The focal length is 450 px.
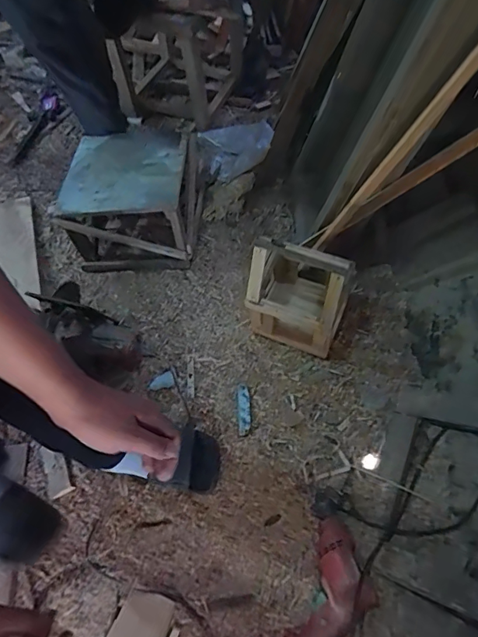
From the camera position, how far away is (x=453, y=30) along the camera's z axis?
28.41 inches

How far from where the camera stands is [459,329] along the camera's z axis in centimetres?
101.7

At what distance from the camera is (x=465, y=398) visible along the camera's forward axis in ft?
3.026

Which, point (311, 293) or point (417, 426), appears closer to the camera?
point (417, 426)

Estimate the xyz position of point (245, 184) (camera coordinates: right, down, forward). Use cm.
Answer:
(2.1, -42.4, 137.5)

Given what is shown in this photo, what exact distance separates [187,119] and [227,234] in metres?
0.607

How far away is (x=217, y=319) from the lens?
3.877 feet

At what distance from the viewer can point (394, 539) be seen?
0.866 metres

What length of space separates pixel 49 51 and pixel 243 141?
67.7 cm

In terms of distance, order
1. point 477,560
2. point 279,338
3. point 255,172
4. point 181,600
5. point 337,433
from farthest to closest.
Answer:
1. point 255,172
2. point 279,338
3. point 337,433
4. point 181,600
5. point 477,560

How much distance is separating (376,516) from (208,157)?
46.03 inches

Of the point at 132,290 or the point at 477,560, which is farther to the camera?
the point at 132,290

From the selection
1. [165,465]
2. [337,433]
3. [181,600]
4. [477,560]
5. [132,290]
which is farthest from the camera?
[132,290]

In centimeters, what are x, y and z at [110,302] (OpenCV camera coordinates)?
(-35.2, -4.7, 125.3)

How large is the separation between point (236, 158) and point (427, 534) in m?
1.179

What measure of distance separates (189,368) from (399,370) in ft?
1.641

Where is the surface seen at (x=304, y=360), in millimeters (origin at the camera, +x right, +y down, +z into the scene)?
(161, 100, 1090)

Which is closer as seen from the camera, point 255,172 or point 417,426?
point 417,426

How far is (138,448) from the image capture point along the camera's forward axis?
1.535ft

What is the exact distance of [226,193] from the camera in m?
1.368

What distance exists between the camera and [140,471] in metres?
0.933

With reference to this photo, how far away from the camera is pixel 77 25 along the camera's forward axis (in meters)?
0.966

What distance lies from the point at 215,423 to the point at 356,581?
16.03 inches
